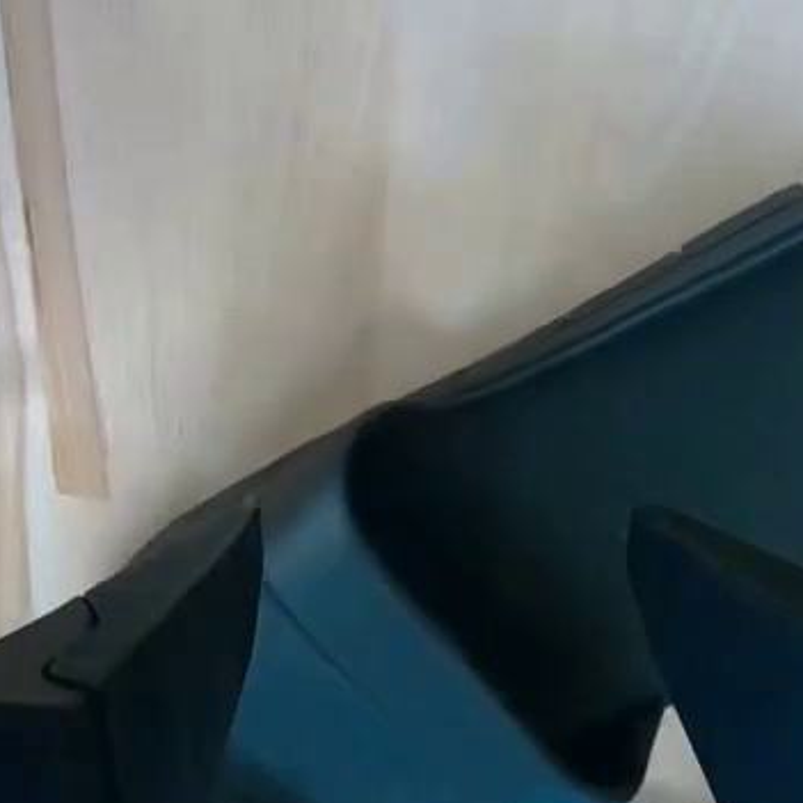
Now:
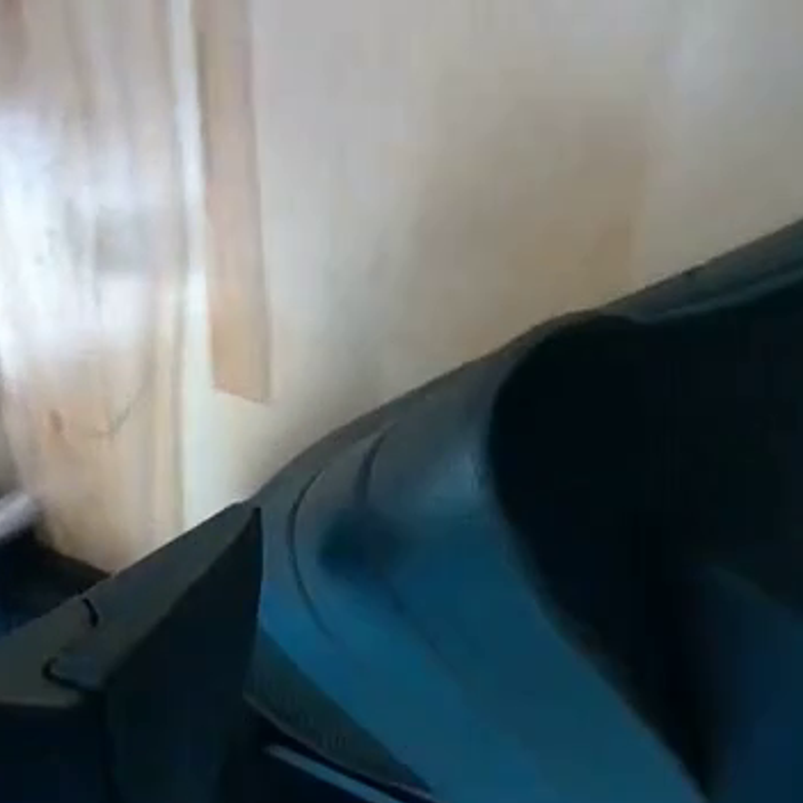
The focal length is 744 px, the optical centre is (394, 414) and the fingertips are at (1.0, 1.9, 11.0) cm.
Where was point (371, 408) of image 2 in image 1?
[212, 494]
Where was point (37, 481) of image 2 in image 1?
out of view
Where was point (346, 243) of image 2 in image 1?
[164, 351]
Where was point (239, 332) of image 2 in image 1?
[77, 440]
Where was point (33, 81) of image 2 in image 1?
out of view
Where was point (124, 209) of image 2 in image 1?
out of view
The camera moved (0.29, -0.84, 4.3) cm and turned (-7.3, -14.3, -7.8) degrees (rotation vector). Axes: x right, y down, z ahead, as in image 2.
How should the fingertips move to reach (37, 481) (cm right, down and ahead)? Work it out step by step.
Same point in image 1: out of view, so can't triangulate
Depth by eye ≈ 22.0 cm
Right of the camera = (x − centre x) × depth ÷ focal length = (37 − 394) × 22.0 ÷ 744 = -10.6 cm
Down from the camera = (y − centre y) × depth ÷ focal length = (481 − 414) × 22.0 ÷ 744 = 2.0 cm
Offset = (right, down, depth) − fingertips = (-10.6, 2.0, 22.0) − (1.0, 1.9, 11.0) = (-11.6, 0.1, 11.0) cm
Between the fingers? no
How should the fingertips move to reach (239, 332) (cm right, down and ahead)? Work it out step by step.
Same point in image 1: (77, 440)
Lens distortion: small
With the camera's turn undone = (77, 440) rotated by (7.3, 14.3, 7.8) degrees = (283, 318)
Shift in x = 283 − 239 = 44 px
Pixels from centre = 283 − 394 = -111 px
Depth = (focal length × move right − pixels from centre × move ahead) ÷ shift = (744 × 0.29 − (-111) × 4.3) ÷ 44 = (215.76 − (-477.3)) ÷ 44 = 693.06 ÷ 44 = 15.8 cm
Right of the camera = (x − centre x) × depth ÷ focal length = (239 − 394) × 15.8 ÷ 744 = -3.3 cm
Down from the camera = (y − centre y) × depth ÷ focal length = (332 − 414) × 15.8 ÷ 744 = -1.7 cm
Offset = (right, down, depth) − fingertips = (-3.3, -1.7, 15.8) − (1.0, 1.9, 11.0) = (-4.3, -3.6, 4.8) cm
Between the fingers? no
